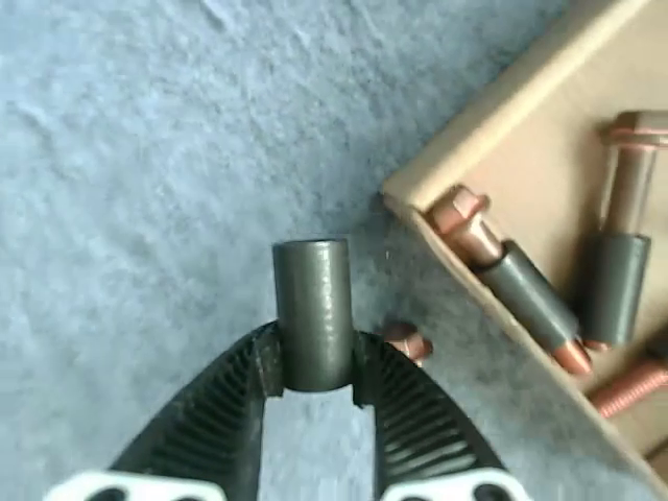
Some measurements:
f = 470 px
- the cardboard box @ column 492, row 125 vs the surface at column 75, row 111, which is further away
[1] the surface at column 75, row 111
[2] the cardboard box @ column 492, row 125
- [1] the surface at column 75, row 111
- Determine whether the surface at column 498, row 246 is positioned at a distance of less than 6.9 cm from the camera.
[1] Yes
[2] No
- [2] No
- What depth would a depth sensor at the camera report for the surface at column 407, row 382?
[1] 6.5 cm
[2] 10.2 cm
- [2] 10.2 cm
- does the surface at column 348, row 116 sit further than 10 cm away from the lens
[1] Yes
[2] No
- [1] Yes
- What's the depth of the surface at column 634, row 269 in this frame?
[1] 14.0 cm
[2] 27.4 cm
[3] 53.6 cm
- [1] 14.0 cm
